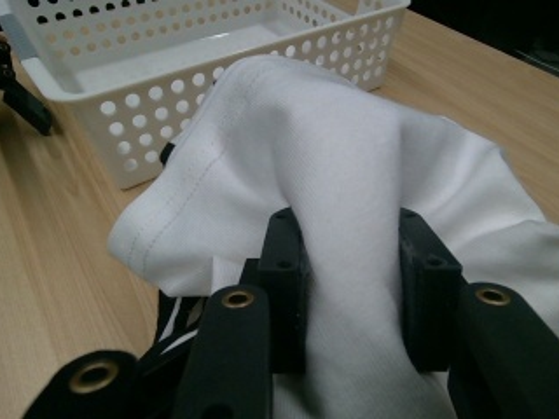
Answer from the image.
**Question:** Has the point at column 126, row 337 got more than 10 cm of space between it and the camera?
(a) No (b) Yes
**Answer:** b

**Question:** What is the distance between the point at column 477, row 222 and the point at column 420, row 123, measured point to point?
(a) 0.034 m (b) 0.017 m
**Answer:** a

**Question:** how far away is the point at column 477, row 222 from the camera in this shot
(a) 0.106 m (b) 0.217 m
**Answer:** a

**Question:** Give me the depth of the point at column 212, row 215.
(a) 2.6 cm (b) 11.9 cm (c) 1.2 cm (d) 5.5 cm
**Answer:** b

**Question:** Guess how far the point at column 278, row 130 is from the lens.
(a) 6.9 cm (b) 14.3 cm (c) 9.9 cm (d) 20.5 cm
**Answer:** c

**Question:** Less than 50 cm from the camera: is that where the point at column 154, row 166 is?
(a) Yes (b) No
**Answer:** a

